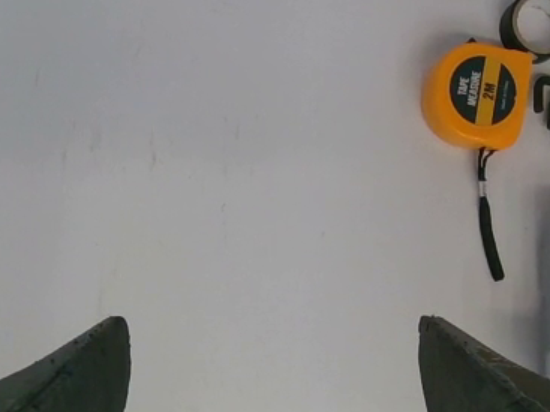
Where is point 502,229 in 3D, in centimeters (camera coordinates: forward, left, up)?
(35.2, -13.8, -1.5)

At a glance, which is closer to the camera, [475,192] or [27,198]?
[27,198]

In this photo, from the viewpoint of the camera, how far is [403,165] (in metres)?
0.35

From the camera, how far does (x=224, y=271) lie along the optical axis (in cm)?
33.1

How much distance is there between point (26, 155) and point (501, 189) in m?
0.28

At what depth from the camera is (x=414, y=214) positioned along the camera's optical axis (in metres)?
0.35

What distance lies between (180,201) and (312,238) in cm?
7.8

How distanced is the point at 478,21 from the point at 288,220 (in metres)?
0.17

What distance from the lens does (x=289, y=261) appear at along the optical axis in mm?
336

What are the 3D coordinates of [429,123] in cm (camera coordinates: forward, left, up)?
(35.2, -9.2, 4.9)

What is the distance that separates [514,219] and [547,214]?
0.02 meters

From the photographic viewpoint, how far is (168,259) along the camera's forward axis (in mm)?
328

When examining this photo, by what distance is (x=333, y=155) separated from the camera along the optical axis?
346 mm

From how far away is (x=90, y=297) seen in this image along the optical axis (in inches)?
12.64

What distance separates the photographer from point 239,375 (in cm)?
32.4

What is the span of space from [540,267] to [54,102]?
0.30 m

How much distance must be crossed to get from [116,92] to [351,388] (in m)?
0.22

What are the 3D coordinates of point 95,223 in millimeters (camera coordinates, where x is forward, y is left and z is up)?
(326, 100, -10)

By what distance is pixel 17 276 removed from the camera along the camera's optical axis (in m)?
0.32

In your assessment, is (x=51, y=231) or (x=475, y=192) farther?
(x=475, y=192)
